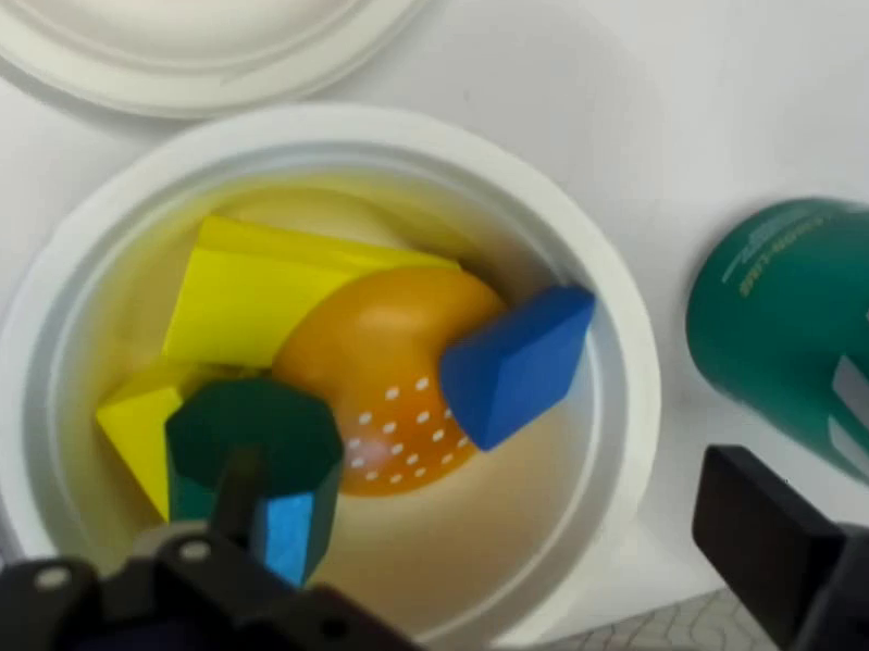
### After a horizontal flip of the picture, would the blue block @ column 520, row 364 sit further to the left or right than the green block @ column 270, row 418?
left

### Taking error as where the robot ended minus where it should be, in image x increasing rightward: if it should be at the green block @ column 270, row 418 but ended at the blue block @ column 520, row 364, is the error positive or negative?
positive

